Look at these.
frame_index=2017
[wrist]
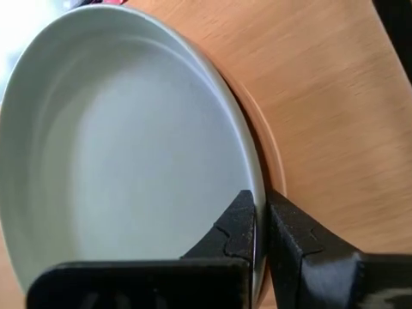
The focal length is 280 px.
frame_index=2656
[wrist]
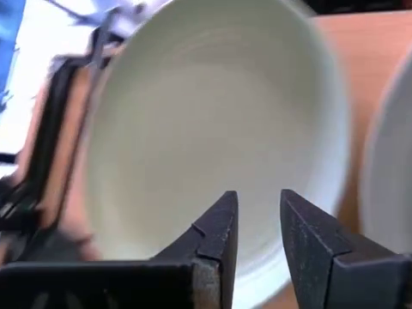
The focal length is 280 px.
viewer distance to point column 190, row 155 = 205 mm.
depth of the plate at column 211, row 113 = 197 mm.
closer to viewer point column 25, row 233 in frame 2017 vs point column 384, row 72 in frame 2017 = Point column 384, row 72 in frame 2017.
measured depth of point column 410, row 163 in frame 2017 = 127 mm.
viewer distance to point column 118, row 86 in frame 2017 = 162 mm.
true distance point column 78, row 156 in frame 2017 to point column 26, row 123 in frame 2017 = 39 mm.
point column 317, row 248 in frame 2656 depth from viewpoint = 66 mm.
